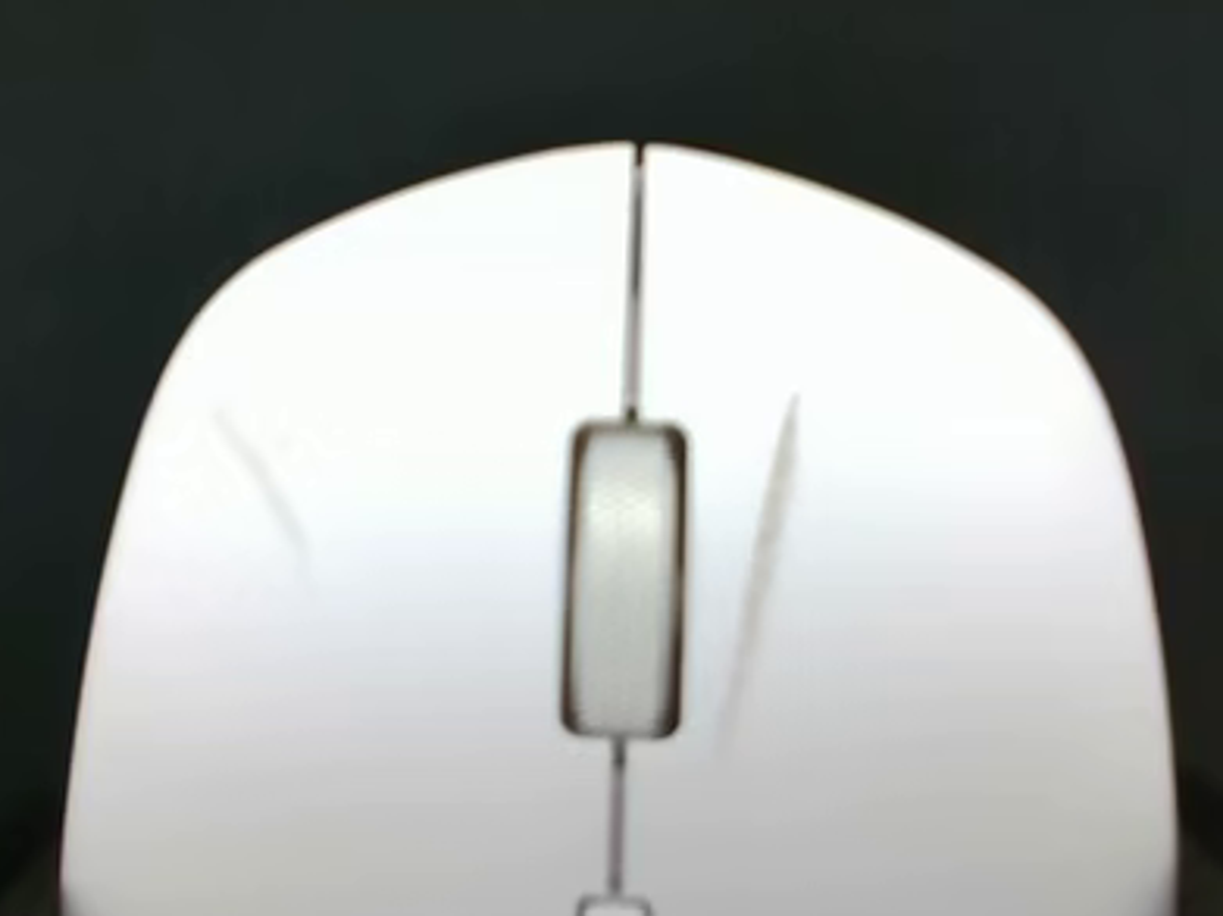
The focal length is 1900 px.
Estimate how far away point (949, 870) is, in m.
0.10
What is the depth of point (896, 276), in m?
0.10
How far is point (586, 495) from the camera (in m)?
0.10
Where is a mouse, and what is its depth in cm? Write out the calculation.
Location: (624, 704)
Opposite edges: (95, 628), (1155, 628)
Apparent span = 1155 - 95 = 1060 px
True span ≈ 5.5 cm
Distance from the camera = focal length · true span / apparent span = 1900 · 5.5 / 1060 = 9.9 cm
